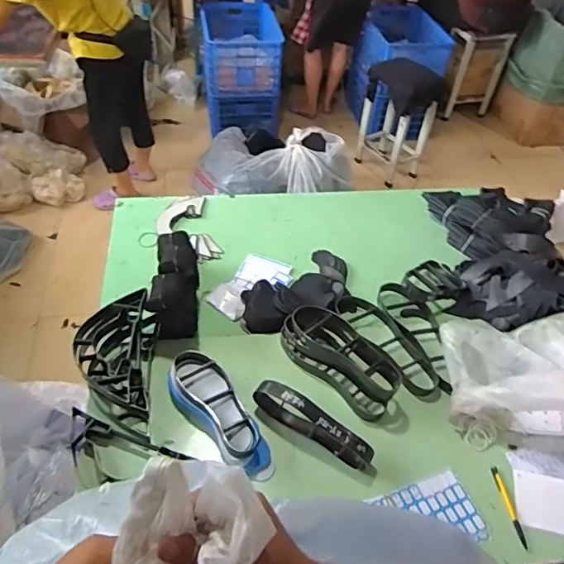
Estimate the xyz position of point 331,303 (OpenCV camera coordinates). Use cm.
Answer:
(11.4, 5.1, 114.6)

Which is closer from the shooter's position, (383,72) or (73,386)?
(73,386)

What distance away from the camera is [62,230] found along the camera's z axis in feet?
7.418

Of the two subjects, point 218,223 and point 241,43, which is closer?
point 218,223

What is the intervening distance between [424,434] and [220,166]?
1787 mm

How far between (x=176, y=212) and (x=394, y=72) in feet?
4.832

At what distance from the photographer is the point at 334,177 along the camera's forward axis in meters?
2.414

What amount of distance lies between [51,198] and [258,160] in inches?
39.48

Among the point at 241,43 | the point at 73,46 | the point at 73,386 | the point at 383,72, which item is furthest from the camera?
the point at 241,43

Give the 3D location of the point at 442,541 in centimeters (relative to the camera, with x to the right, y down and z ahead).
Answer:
(19.1, 30.8, 58.9)

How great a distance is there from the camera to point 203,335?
110.7 centimetres

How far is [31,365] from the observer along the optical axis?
1758mm

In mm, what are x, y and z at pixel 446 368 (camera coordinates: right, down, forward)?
(350, 183, 1053)

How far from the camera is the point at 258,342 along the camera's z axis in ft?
3.580

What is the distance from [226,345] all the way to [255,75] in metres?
2.018

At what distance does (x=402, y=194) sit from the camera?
1487 millimetres

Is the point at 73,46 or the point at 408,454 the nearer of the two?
the point at 408,454

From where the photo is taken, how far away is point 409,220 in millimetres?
1430

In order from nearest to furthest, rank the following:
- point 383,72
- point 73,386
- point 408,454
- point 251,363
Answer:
point 408,454, point 251,363, point 73,386, point 383,72

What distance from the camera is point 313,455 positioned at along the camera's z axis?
35.94 inches

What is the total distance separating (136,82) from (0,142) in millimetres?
734

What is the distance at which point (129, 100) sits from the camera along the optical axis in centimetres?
214.9

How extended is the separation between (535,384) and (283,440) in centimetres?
47.2
